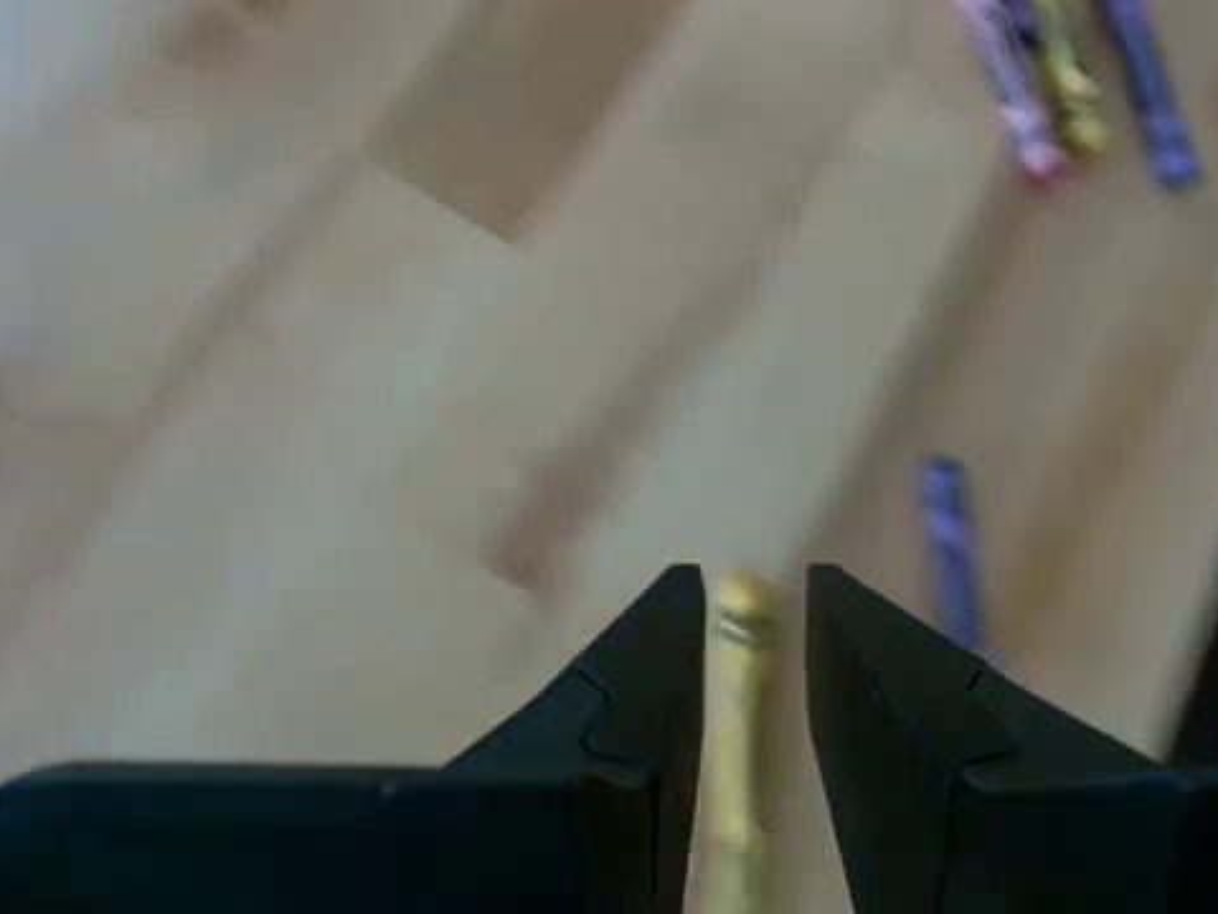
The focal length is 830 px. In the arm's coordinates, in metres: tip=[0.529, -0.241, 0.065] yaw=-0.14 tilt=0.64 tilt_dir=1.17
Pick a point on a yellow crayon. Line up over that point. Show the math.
Yellow crayon: pixel (742, 724)
Going straight down, the gripper lands at: (676, 635)
Gap right in the picture ≈ 0.014 m
Gap up in the picture ≈ -0.018 m
Picture right, in the arm's axes = (cos(yaw), sin(yaw)) = (cos(-0.14), sin(-0.14)) = (0.990, -0.140)
Picture up, in the arm's axes = (-sin(yaw), cos(yaw)) = (0.140, 0.990)
Move = gap right × picture right + gap up × picture up = 0.014 × (0.990, -0.140) + (-0.018) × (0.140, 0.990) = (0.011, -0.020) m
Goal = tip + move = (0.529, -0.241) + (0.011, -0.020) = (0.540, -0.261) m
Length of the move = √(0.011² + (-0.020)²) = 0.023 m
Lined up before the move (within 0.02 m)? 0.023 ≥ 0.02, so no
